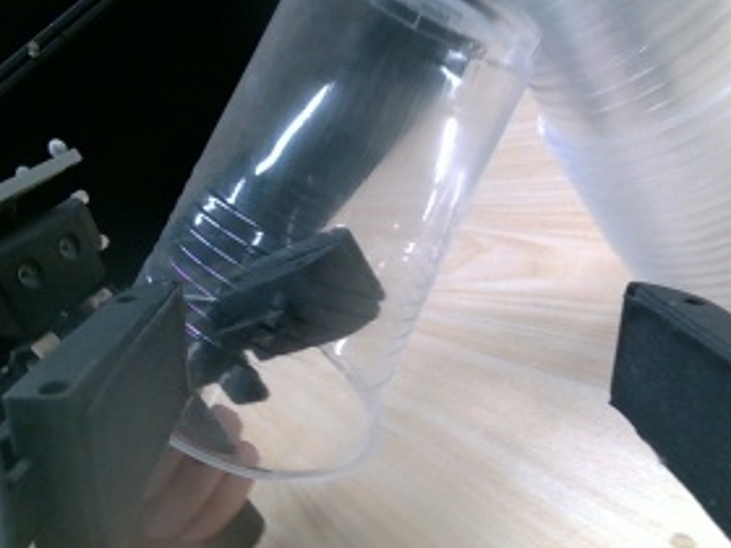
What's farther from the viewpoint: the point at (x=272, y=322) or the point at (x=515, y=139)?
the point at (x=515, y=139)
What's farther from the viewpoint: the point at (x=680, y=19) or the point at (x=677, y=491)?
the point at (x=677, y=491)
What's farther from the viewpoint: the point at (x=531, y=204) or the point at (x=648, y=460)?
the point at (x=531, y=204)
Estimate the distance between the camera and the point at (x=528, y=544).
189 mm
